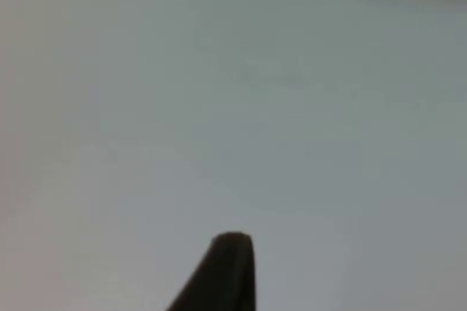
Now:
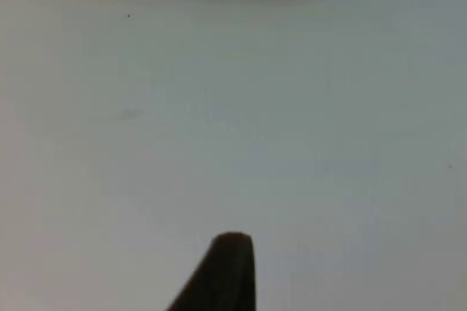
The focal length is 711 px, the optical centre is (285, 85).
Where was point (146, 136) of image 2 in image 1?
[299, 103]
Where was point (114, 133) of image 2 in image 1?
[269, 94]
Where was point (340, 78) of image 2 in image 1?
out of view
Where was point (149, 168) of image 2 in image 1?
[295, 134]
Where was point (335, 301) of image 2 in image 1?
[453, 304]
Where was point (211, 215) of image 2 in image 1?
[346, 191]
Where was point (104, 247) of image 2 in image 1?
[242, 196]
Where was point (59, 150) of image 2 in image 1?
[217, 98]
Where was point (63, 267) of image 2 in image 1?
[203, 205]
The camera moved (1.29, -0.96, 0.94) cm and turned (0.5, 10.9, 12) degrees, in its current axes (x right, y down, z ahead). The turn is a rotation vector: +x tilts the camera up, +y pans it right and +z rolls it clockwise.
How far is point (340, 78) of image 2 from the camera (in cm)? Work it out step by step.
In image 1: out of view, so can't triangulate
Estimated depth ~ 50.9 cm
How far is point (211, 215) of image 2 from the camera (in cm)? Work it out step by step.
In image 1: (346, 191)
Lens distortion: small
Without the rotation = (346, 191) rotated by (-0.5, -10.9, -12) degrees = (233, 196)
Disparity in x = 233 - 211 = 22 px
Pixels from centre = 233 - 285 = -52 px
Depth = (focal length * move right - pixels from centre * move ahead) / disparity = (711 * 1.29 - (-52) * 0.94) / 22 = (917.19 - (-48.88)) / 22 = 966.07 / 22 = 43.9 cm
